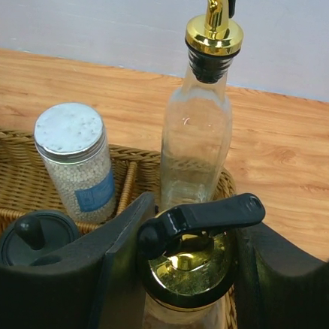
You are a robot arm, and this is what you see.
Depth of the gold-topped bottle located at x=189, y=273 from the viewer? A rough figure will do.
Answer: about 11 cm
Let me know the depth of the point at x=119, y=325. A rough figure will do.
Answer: about 9 cm
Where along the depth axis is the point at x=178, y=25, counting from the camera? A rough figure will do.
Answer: about 49 cm
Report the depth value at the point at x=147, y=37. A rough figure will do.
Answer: about 52 cm
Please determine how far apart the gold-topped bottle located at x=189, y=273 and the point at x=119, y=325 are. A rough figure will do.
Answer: about 3 cm
